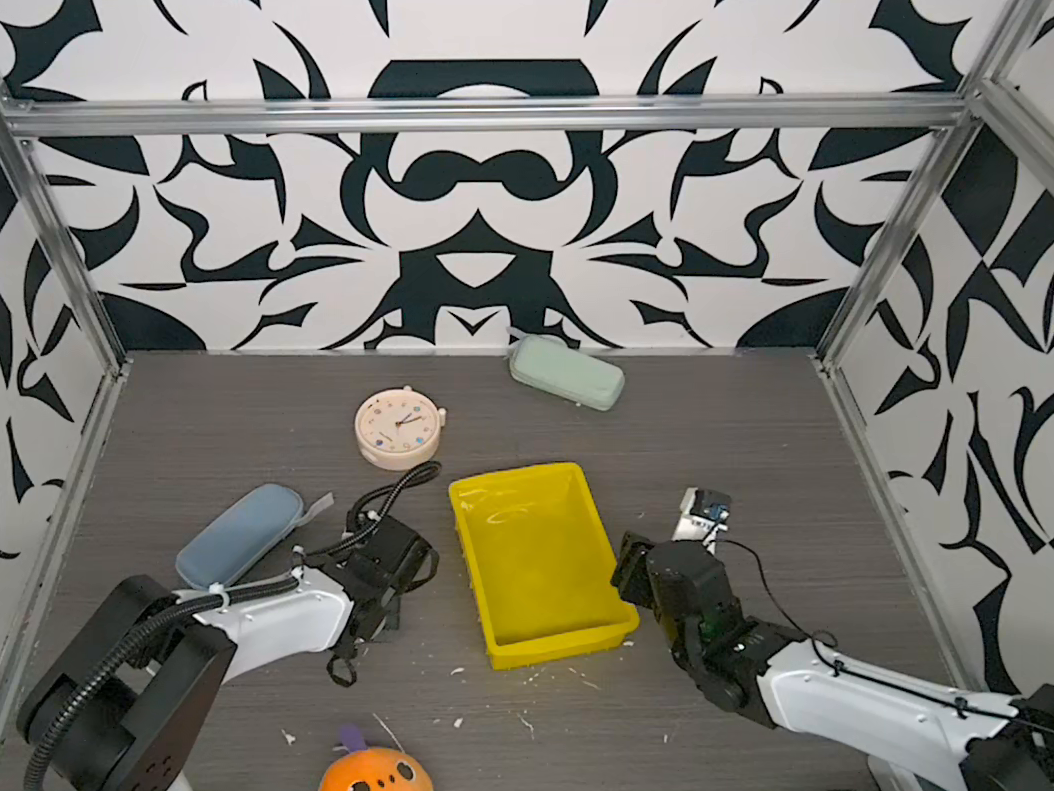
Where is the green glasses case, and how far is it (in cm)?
(592, 383), 116.8 cm
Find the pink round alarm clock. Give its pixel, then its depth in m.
(398, 429), 1.107 m
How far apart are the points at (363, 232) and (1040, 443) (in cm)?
88.3
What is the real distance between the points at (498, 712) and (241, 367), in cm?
71.0
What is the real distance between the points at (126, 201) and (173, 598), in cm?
74.9
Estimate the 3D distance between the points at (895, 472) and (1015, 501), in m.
0.240
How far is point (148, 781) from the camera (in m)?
0.483
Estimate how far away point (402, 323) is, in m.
1.234
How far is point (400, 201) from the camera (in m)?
1.074
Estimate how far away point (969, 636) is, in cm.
95.9
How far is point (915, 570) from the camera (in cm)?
104.0
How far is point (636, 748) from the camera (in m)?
0.850
